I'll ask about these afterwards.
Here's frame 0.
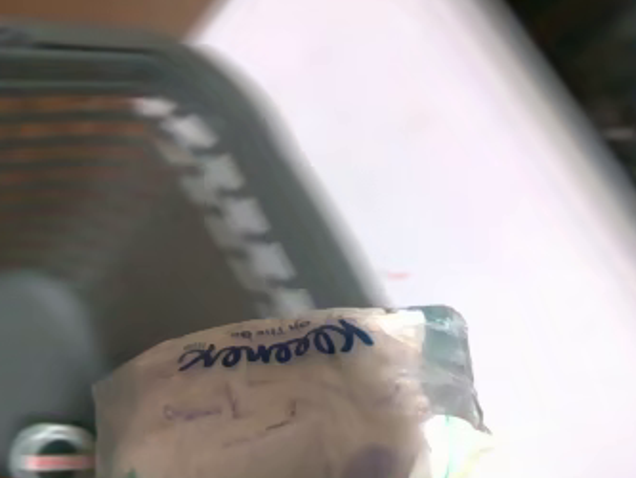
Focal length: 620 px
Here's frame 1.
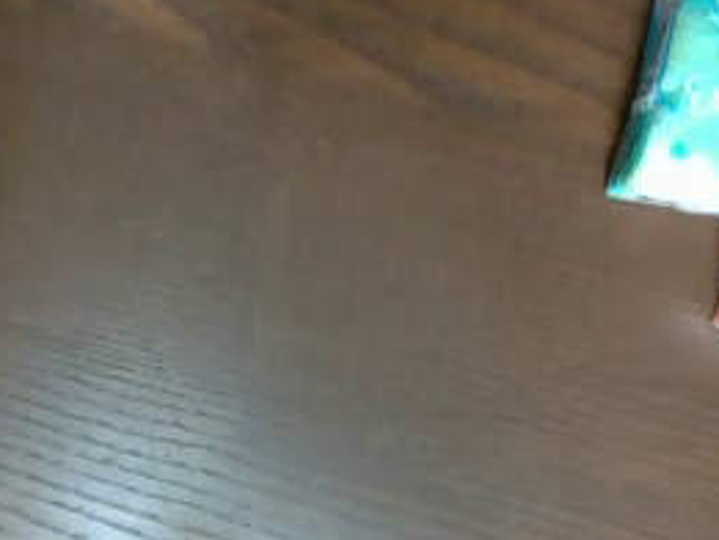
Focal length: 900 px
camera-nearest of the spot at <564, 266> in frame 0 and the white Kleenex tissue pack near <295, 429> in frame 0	white Kleenex tissue pack near <295, 429> in frame 0
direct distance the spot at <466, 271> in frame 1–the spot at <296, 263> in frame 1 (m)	0.057
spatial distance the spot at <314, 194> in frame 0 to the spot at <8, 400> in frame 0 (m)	0.272
